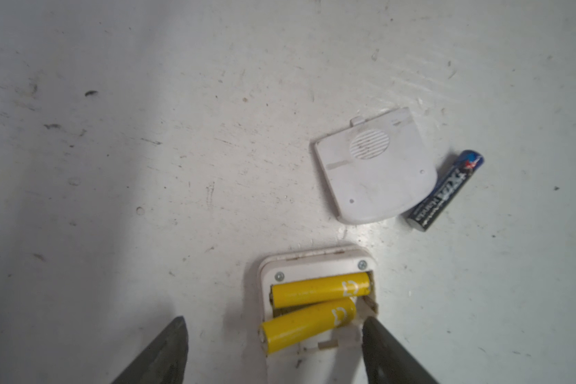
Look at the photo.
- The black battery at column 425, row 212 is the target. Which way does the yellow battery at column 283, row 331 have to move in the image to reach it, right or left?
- right
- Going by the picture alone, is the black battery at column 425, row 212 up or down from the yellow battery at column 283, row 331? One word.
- up
